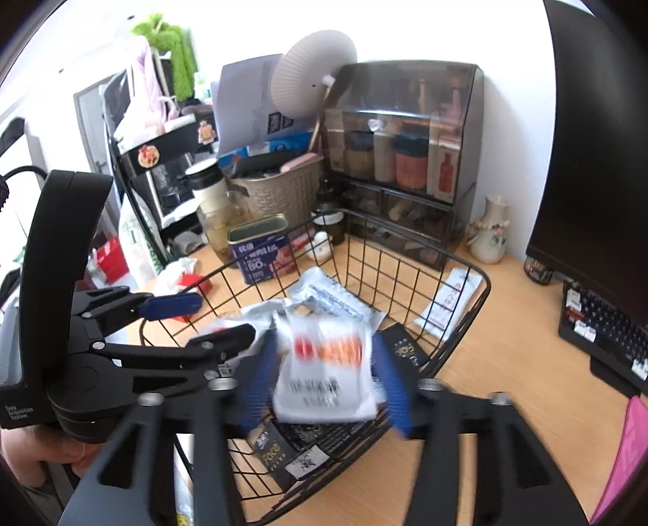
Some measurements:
> whether pixel (x=393, y=145) is farther from the viewer than pixel (x=457, y=134)
Yes
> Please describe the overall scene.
The photo shows a cluttered wooden desk, with a black wire basket containing packets and dark boxes in the centre. Behind it are jars, a woven basket, a white fan and a dark storage case with a transparent front. A black monitor and keyboard stand on the right.
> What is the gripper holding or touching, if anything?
A small white packet with red and orange printing.
> Find which of pixel (x=211, y=192) and the blurred white-and-orange packet at (x=324, y=376) lies farther from the camera.
Pixel (x=211, y=192)
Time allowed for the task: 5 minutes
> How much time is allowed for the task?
5 minutes
> How much distance separates the camera from pixel (x=515, y=304)?
0.296 m
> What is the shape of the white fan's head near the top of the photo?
The head of the fan is round.
